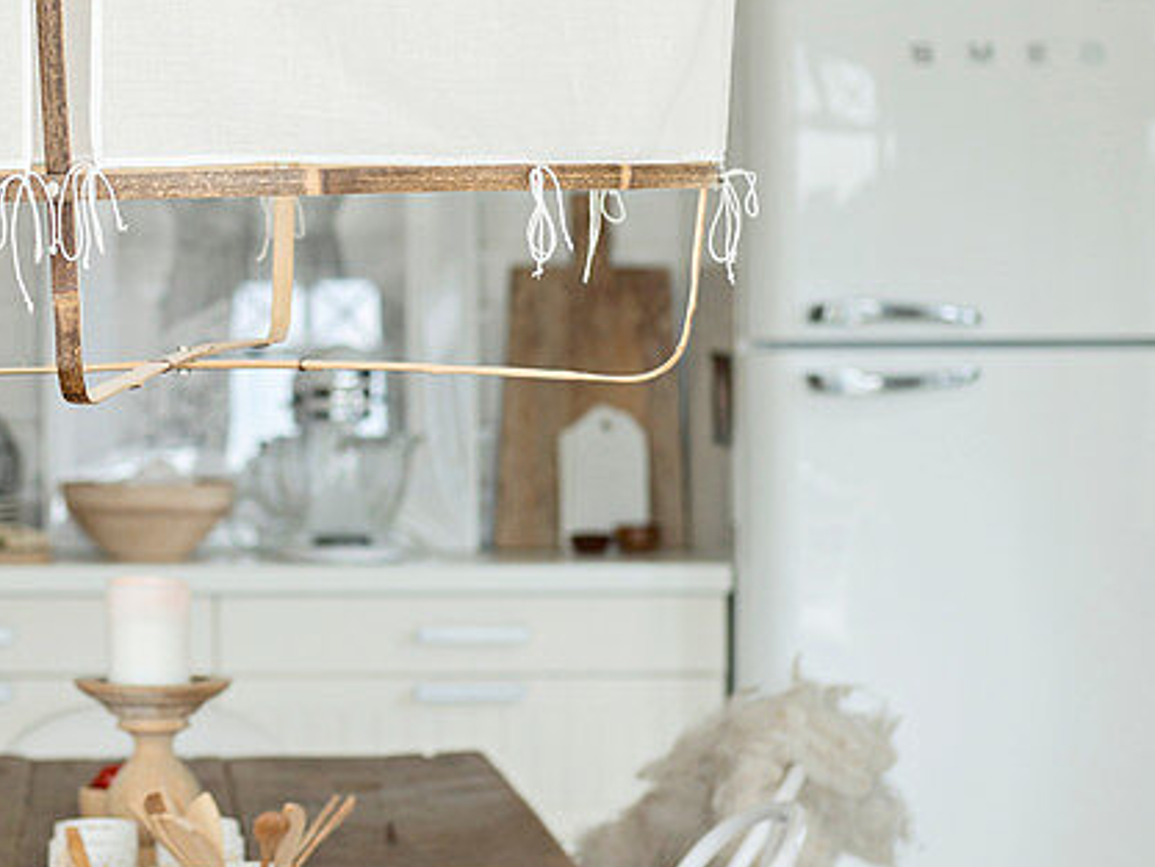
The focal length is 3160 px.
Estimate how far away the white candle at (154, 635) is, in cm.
286.9
